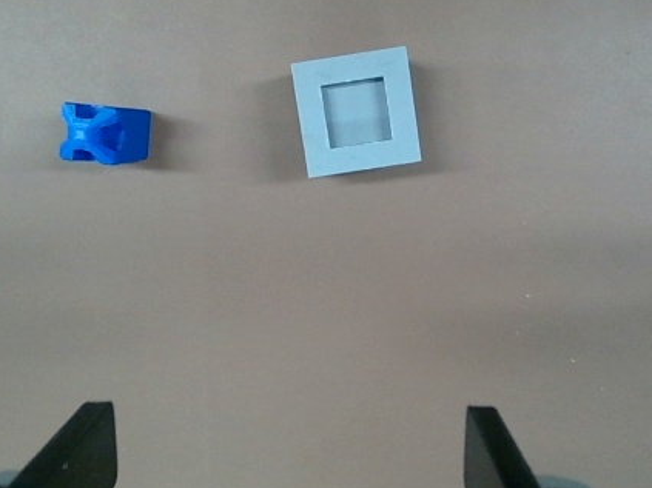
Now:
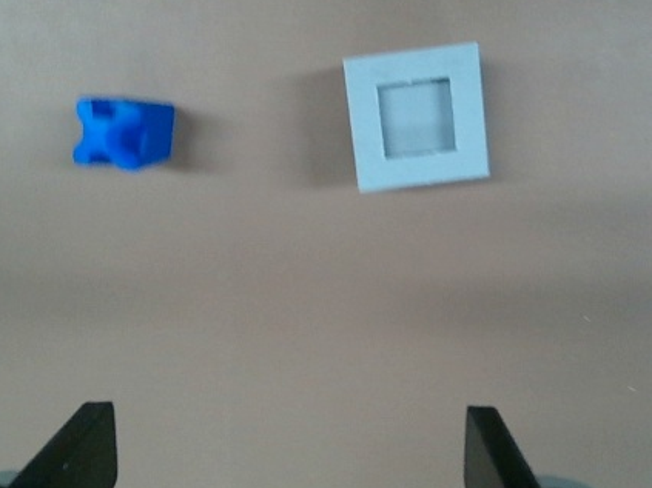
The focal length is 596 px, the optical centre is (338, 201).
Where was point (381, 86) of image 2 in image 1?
[325, 86]
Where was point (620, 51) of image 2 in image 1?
[541, 54]
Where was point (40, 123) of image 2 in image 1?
[32, 129]
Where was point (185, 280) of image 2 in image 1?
[162, 267]
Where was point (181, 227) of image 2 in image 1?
[158, 218]
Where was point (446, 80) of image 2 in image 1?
[380, 79]
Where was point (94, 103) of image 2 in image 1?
[77, 105]
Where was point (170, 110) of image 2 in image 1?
[147, 114]
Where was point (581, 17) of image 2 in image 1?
[506, 25]
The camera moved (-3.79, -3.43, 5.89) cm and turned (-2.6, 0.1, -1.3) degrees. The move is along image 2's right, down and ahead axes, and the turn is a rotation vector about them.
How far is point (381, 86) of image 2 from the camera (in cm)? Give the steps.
In image 1: (325, 86)
Lens distortion: small
With the camera's turn undone = (325, 86) rotated by (2.6, -0.1, 1.3) degrees = (327, 57)
Parallax in x = 327 - 381 = -54 px
Pixels from centre = 327 - 338 = -11 px
Depth = (focal length × move right - pixels from centre × move ahead) / parallax = (596 × (-3.79) - (-11) × 5.89) / (-54) = (-2258.84 - (-64.79)) / (-54) = -2194.05 / (-54) = 40.6 cm
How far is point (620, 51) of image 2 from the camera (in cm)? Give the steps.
In image 1: (541, 54)
Lens distortion: small
With the camera's turn undone = (541, 54) rotated by (2.6, -0.1, 1.3) degrees = (546, 30)
Parallax in x = 546 - 620 = -74 px
Pixels from centre = 546 - 338 = 208 px
Depth = (focal length × move right - pixels from centre × move ahead) / parallax = (596 × (-3.79) - 208 × 5.89) / (-74) = (-2258.84 - 1225.12) / (-74) = -3483.96 / (-74) = 47.1 cm
